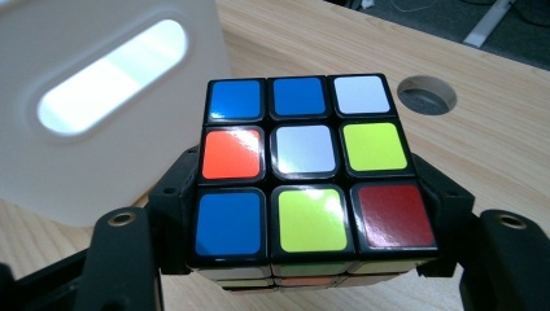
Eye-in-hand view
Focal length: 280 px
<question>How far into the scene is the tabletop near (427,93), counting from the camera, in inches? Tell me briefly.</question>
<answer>Approximately 10.6 in.</answer>
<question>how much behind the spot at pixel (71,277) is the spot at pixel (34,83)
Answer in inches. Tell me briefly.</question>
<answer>By about 2.0 in.</answer>
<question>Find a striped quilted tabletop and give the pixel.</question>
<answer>I don't see the striped quilted tabletop anywhere in the frame.</answer>
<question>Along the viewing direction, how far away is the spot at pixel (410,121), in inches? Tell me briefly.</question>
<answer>About 9.3 in.</answer>
